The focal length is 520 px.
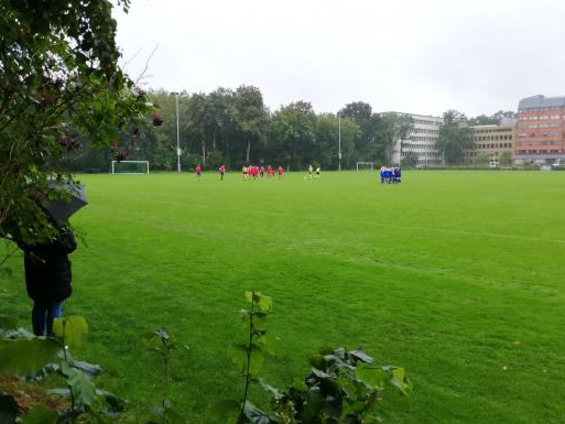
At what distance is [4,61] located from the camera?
294cm

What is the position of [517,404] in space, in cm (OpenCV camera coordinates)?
(204, 167, 452)

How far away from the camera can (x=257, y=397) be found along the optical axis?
15.0 ft

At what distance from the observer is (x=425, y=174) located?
75.1 m

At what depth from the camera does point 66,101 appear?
3979 millimetres

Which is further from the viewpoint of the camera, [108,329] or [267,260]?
[267,260]

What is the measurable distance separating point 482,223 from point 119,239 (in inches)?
439

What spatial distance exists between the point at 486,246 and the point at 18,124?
1116 cm

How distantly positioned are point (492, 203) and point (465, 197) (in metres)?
3.10

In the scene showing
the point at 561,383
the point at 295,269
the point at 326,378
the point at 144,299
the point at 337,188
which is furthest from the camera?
the point at 337,188

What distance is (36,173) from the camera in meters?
4.17

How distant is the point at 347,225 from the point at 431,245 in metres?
3.95

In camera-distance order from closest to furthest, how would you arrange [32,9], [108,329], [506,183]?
[32,9] < [108,329] < [506,183]

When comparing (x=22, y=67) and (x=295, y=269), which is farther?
(x=295, y=269)

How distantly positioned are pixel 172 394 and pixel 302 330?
2182mm

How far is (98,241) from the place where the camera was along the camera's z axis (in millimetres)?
12800

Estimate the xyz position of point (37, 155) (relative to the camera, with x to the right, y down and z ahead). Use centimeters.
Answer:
(-185, -43, 402)

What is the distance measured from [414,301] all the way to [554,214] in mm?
14518

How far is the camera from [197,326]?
256 inches

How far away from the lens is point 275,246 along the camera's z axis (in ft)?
41.0

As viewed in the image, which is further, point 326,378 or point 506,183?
point 506,183

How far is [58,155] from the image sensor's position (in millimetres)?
4339

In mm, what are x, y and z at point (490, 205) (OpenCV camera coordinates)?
(9219, -291, 22914)
